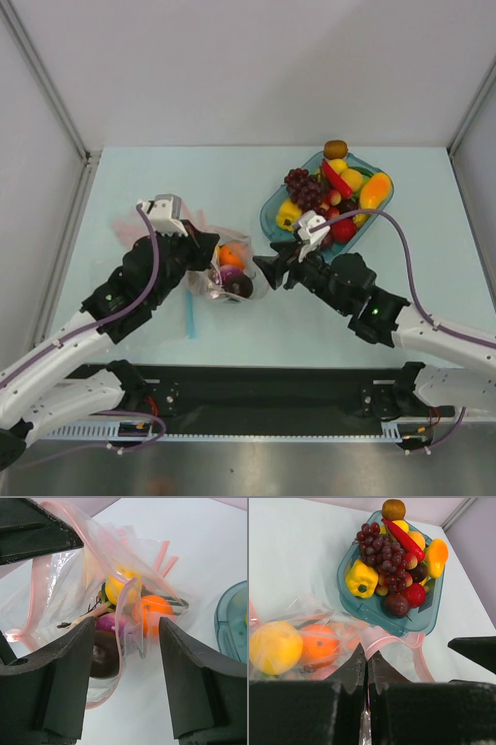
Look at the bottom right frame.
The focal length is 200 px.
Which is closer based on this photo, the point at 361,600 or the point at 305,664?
the point at 305,664

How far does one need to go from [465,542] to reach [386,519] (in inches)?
16.91

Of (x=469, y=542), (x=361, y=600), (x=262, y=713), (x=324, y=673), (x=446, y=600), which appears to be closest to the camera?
(x=262, y=713)

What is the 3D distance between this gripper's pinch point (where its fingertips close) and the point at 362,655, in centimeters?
3.1

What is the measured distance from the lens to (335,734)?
36mm

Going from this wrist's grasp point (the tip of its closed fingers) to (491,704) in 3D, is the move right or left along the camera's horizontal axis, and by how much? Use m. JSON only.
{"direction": "right", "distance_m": 0.024}

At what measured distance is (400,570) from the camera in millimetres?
445

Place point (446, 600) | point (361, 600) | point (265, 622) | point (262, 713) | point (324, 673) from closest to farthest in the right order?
point (262, 713), point (324, 673), point (265, 622), point (361, 600), point (446, 600)

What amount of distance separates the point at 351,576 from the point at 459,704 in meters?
0.437

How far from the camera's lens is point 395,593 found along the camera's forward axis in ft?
1.656

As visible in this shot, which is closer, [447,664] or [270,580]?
[270,580]

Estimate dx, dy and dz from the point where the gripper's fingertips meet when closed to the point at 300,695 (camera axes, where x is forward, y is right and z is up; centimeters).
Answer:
(-11.4, -0.9, 0.4)

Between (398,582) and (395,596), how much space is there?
38 mm

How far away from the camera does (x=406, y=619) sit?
52.2cm

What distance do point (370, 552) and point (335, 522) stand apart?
0.205m

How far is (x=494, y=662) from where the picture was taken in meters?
0.194

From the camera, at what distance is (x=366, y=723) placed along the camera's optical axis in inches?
3.73

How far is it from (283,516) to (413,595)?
370 millimetres

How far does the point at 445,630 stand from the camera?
0.598 metres

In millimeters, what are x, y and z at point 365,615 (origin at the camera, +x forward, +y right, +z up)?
(402, -14, 12)

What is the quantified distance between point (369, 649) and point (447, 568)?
2.345 feet

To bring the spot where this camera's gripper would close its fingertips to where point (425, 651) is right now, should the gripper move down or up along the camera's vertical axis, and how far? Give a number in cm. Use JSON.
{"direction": "down", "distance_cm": 5.8}

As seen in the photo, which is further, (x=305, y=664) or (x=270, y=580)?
(x=270, y=580)

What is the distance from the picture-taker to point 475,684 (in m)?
0.038

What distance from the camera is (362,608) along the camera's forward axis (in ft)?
1.274

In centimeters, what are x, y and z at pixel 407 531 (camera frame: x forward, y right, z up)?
(53.6, 9.2, 23.6)

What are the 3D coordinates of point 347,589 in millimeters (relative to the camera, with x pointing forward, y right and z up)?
(395, -49, 62)
